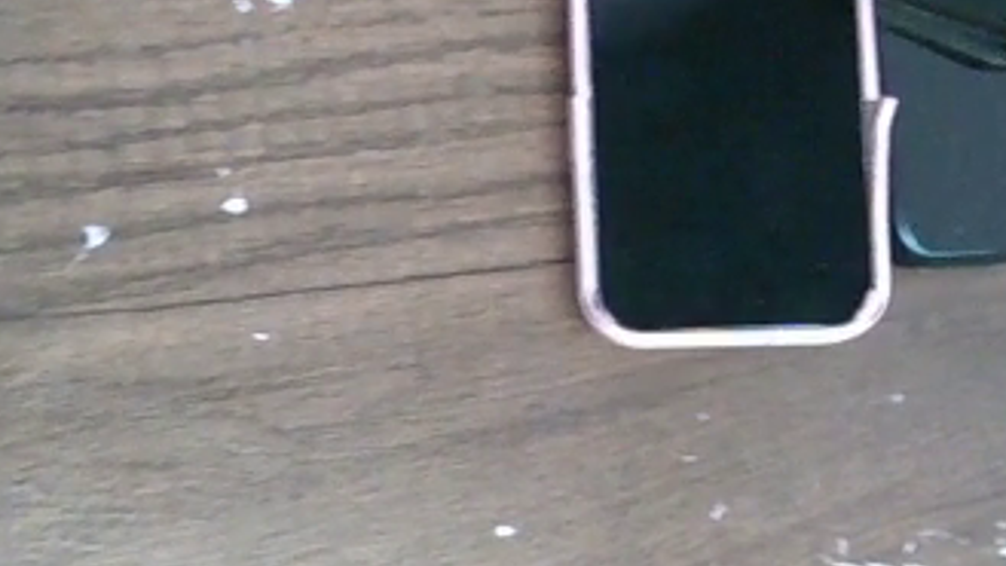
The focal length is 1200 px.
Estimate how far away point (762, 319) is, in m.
0.312
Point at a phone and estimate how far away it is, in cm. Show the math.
Pixel: (729, 114)
Opposite edges: (573, 66), (876, 57)
Apparent size = sqrt((876 - 573)^2 + (66 - 57)^2) = 303 px
Real size ≈ 8.0 cm
Distance from the camera = focal length * real size / apparent size = 1200 * 8.0 / 303 = 31.7 cm
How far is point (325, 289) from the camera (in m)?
0.280
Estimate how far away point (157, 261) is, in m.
0.262
